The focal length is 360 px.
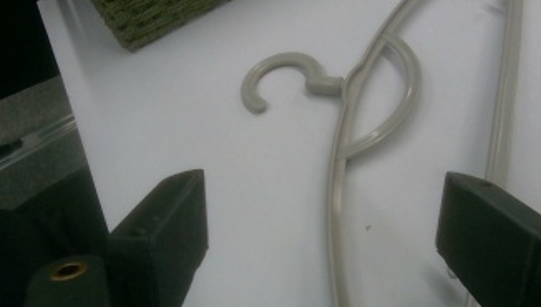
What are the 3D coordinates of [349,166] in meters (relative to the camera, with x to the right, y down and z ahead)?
(0.050, 0.008, 0.226)

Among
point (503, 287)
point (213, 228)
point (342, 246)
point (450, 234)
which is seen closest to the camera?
point (503, 287)

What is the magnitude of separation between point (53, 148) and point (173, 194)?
1.40m

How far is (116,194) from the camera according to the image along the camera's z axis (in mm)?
257

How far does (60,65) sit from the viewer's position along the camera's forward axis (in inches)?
14.54

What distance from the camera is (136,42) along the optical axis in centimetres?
35.1

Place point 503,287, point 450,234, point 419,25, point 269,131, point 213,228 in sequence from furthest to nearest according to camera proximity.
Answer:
1. point 419,25
2. point 269,131
3. point 213,228
4. point 450,234
5. point 503,287

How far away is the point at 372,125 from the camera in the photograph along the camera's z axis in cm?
24.0

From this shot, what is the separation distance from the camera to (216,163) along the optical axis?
252mm

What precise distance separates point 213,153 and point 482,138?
176 millimetres

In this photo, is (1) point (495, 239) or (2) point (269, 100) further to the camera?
(2) point (269, 100)

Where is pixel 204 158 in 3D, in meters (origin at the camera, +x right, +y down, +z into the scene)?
(-0.046, 0.004, 0.257)

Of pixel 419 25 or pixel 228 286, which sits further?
pixel 419 25

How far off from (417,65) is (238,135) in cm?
13.6

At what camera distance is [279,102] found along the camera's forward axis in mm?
272

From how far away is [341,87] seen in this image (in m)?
0.26

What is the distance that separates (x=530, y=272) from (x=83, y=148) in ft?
0.99

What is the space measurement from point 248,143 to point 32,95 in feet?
5.10

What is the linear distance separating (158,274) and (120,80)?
0.988 ft

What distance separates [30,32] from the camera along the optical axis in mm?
1261

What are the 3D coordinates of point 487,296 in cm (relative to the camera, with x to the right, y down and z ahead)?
(4.9, 3.2, 7.7)

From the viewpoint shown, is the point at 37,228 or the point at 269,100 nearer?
the point at 269,100

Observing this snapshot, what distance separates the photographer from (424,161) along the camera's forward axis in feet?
0.71
